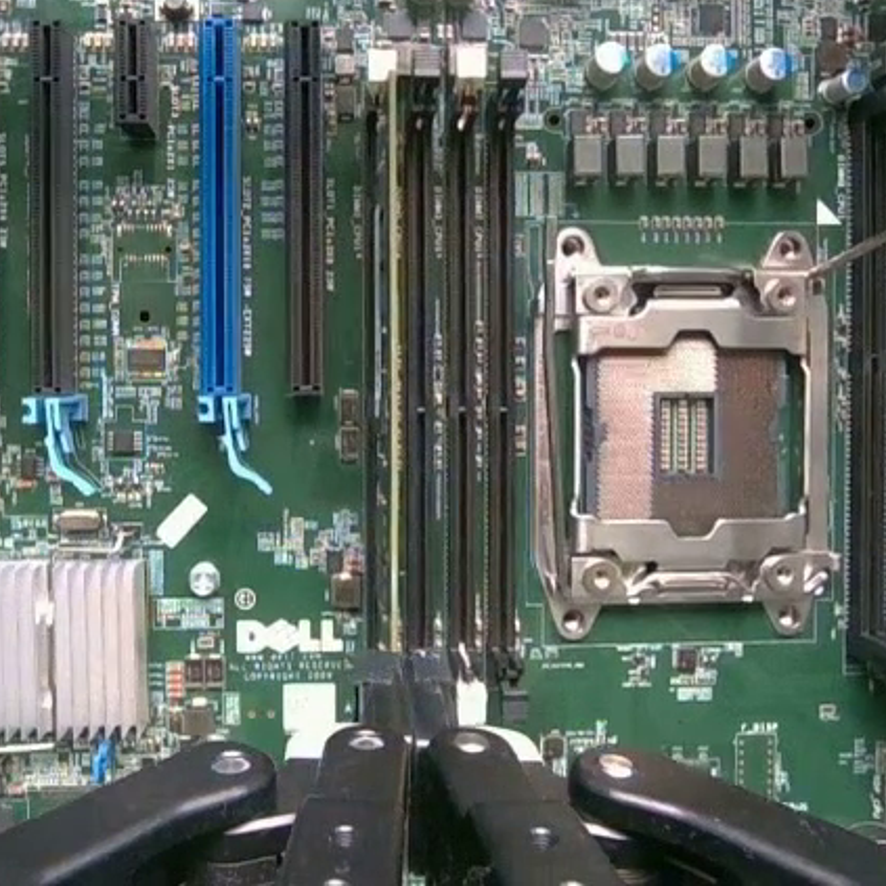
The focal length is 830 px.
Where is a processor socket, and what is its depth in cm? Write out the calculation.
Pixel: (692, 403)
Edges: (687, 269), (687, 602)
Size in pixels = 602 - 269 = 333 px
Physical size ~ 8.4 cm
Depth = focal length * physical size / size in pixels = 830 * 8.4 / 333 = 20.9 cm
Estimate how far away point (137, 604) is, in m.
0.20
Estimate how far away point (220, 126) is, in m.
0.20
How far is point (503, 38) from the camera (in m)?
0.21
